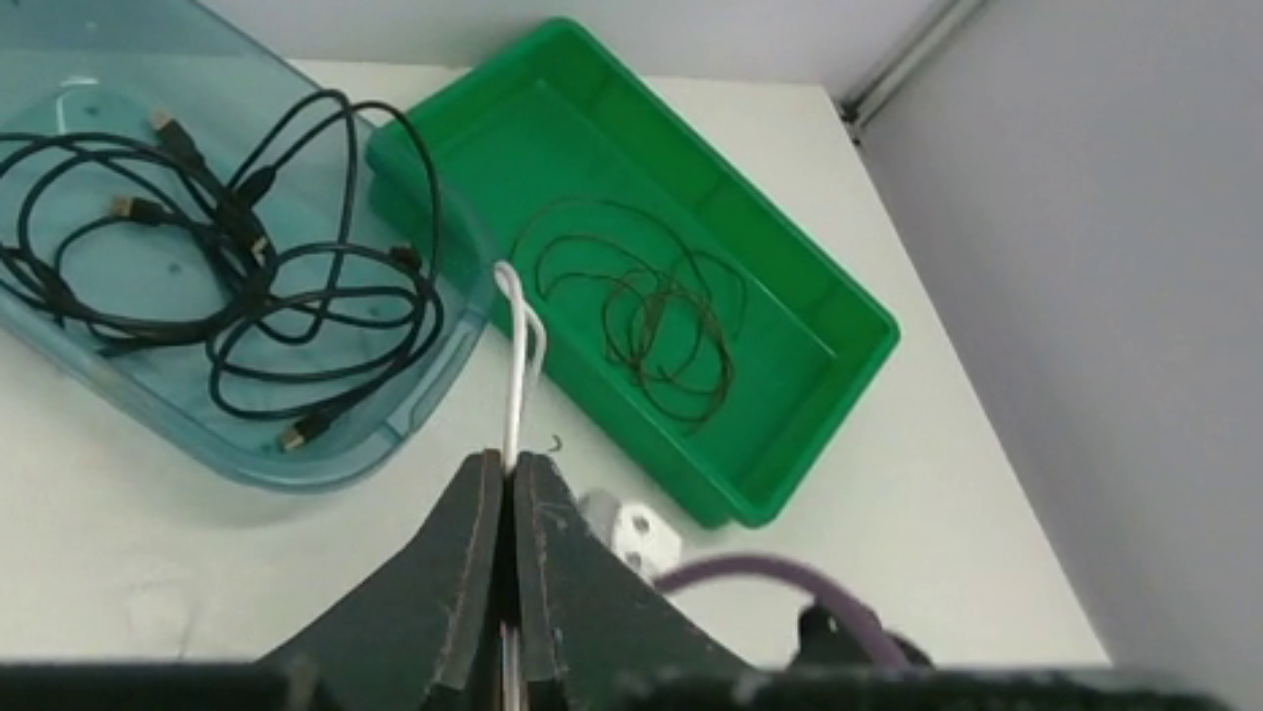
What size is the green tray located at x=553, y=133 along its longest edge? around 0.372 metres
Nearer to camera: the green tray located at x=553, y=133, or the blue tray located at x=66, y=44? the blue tray
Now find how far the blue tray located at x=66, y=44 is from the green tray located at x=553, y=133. around 0.374 metres
